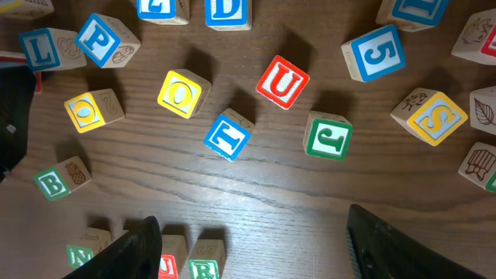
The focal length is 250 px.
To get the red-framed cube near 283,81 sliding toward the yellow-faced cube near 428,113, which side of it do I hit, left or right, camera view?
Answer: Left.
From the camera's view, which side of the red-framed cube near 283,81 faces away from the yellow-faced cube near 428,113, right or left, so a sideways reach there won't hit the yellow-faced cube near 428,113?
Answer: Left.
